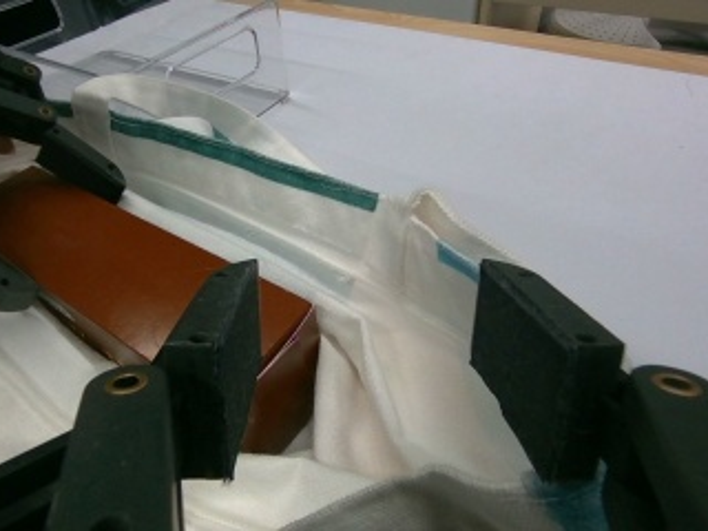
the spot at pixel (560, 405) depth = 7.3 cm
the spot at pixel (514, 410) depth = 8.8 cm
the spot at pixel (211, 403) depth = 7.1 cm
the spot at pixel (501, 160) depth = 31.2 cm
